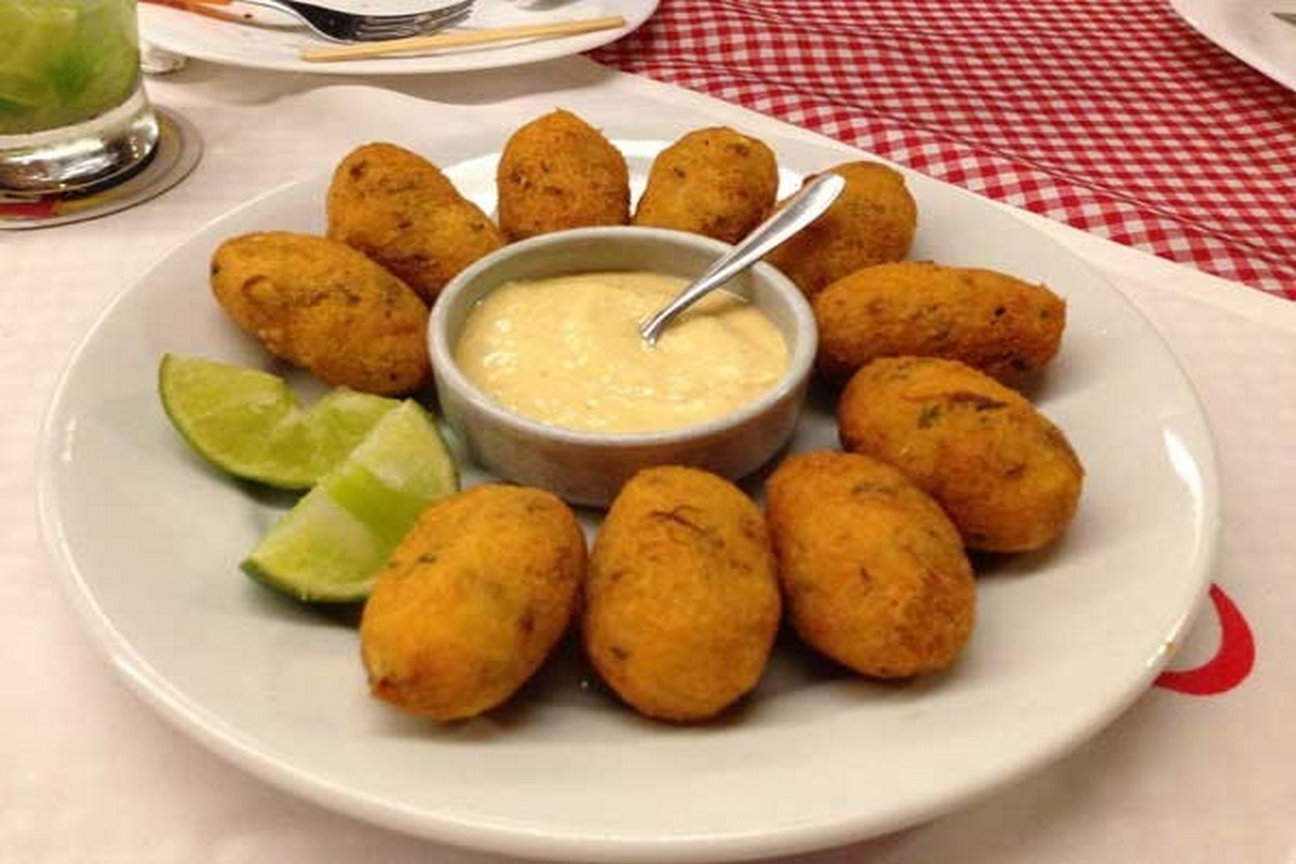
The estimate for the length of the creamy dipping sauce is 3.2 inches.
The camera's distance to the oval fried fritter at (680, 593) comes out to 16.3 inches.
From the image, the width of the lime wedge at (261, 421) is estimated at 0.9 inches.
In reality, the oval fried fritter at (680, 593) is 1.5 inches wide.
